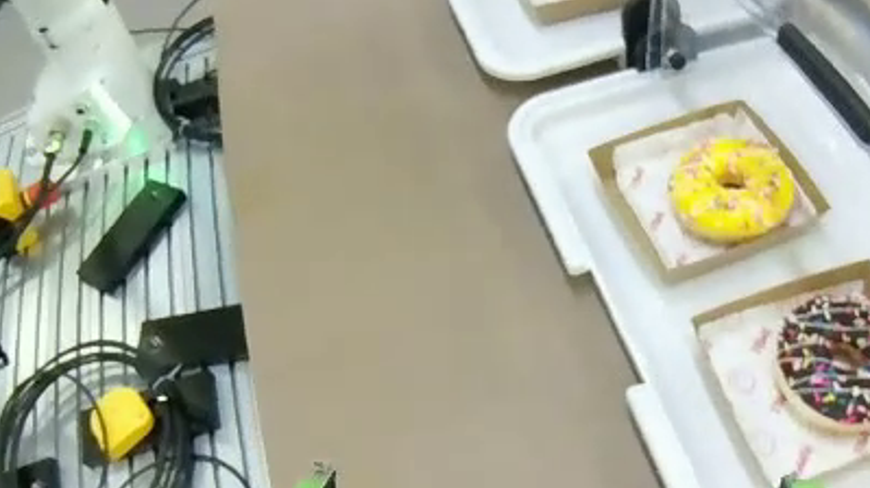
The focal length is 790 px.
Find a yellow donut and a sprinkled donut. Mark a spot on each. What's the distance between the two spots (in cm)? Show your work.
Yellow donut: pixel (733, 186), depth ≈ 60.3 cm
Sprinkled donut: pixel (847, 360), depth ≈ 48.6 cm
Difference in the image plane ≈ 13.4 cm
Depth difference = 60.3 - 48.6 = 11.7 cm
Distance = sqrt(difference in the image plane^2 + depth difference^2) = sqrt(13.4^2 + 11.7^2) = 17.8 cm
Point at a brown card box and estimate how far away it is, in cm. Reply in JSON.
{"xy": [602, 157], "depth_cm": 60.7}
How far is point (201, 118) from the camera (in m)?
0.917
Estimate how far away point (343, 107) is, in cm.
70.5
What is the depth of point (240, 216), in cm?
64.2
